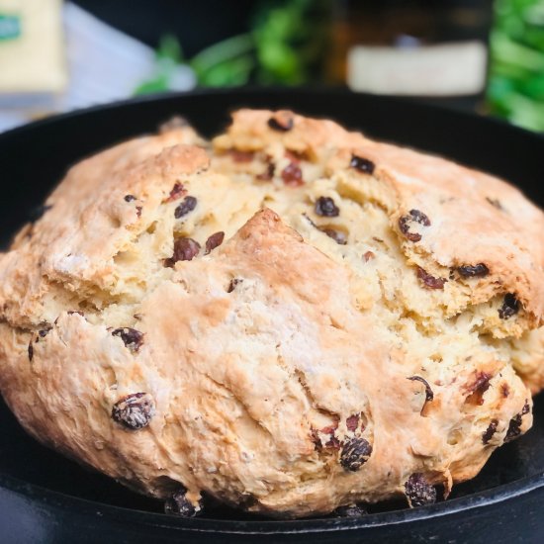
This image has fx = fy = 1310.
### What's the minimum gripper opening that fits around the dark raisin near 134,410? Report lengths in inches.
0.4

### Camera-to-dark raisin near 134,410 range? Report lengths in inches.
14.9

